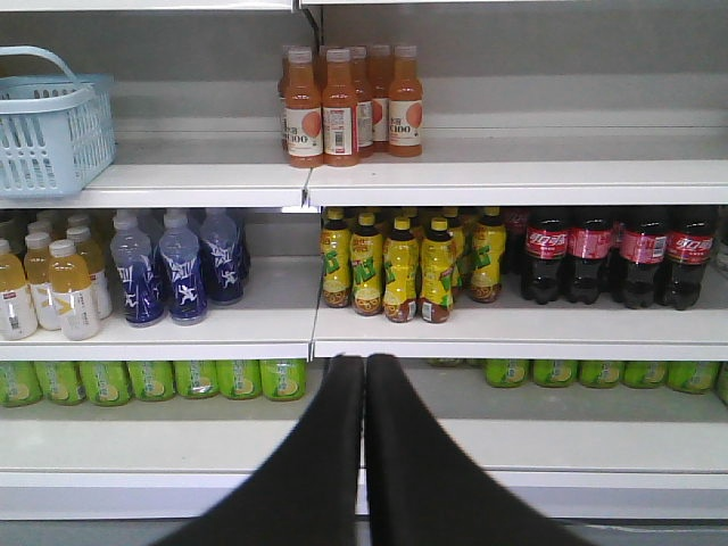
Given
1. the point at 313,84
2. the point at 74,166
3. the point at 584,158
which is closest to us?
the point at 74,166

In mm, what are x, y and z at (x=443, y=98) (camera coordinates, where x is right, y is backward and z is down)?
(169, -1181, -328)

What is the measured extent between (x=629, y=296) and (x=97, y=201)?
982 millimetres

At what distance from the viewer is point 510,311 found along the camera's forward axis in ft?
3.643

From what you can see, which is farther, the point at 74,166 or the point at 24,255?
the point at 24,255

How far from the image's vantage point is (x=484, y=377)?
4.342 feet

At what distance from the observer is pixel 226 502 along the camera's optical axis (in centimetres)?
6.6

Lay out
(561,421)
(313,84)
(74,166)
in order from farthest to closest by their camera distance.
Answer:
1. (561,421)
2. (313,84)
3. (74,166)

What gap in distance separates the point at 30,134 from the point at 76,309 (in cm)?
34.1

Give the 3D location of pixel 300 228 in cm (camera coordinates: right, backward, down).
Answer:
(-14.4, -131.9, -6.3)

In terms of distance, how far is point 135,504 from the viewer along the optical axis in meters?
1.149

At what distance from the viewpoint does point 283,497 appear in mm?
67

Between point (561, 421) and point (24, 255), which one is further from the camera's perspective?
point (561, 421)

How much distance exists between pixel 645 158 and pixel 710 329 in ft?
1.117

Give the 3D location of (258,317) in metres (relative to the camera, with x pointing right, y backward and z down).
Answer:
(-0.204, -1.113, 0.125)

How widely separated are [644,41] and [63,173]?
1.084 metres

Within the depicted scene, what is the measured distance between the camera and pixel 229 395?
127.1 centimetres

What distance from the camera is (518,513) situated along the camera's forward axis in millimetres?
65

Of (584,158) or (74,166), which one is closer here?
(74,166)

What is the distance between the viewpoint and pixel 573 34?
1.123 metres

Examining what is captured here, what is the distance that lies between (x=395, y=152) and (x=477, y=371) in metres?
0.583

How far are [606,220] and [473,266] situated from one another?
0.861 feet

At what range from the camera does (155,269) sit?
1.071 meters
